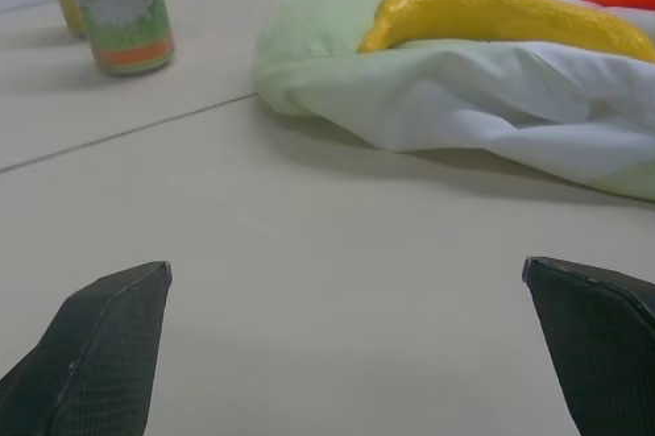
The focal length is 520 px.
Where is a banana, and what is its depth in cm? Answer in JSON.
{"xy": [469, 8], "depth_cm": 27.4}
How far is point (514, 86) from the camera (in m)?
0.22
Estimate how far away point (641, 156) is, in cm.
21.6
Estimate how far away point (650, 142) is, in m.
0.21
